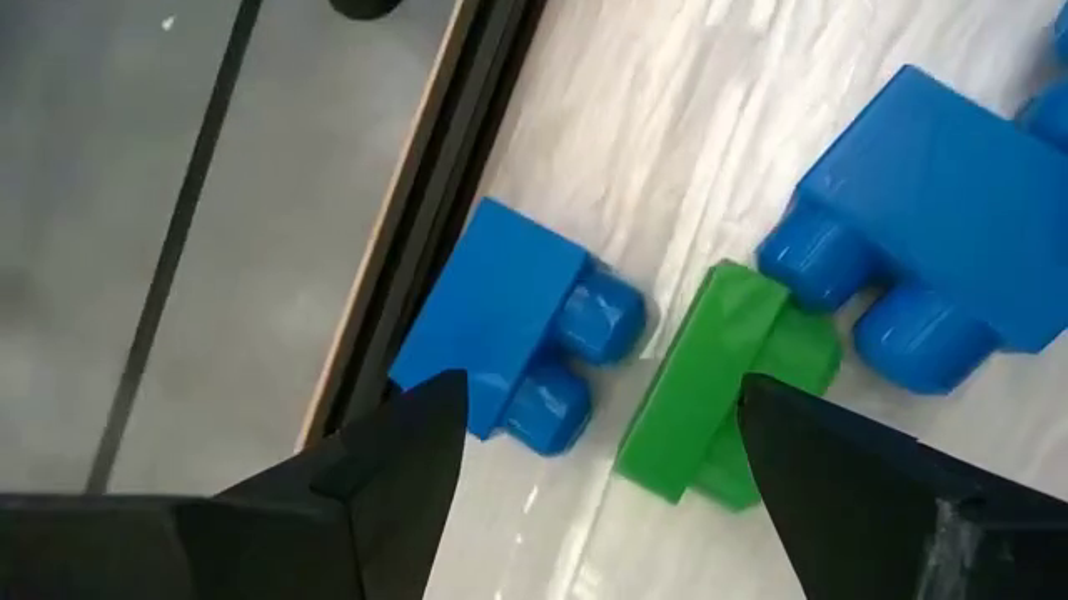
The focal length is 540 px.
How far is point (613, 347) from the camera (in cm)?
15.1
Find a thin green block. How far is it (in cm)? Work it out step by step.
Pixel: (718, 384)
Endpoints: (671, 502), (788, 292)
Apparent span = sqrt((788 - 671)**2 + (502 - 292)**2) = 240 px
Physical span ~ 6.0 cm
Depth = focal length * physical span / apparent span = 540 * 6.0 / 240 = 13.5 cm
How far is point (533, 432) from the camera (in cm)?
15.6
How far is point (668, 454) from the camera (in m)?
0.138
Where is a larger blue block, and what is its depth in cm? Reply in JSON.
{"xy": [935, 210], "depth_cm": 12.3}
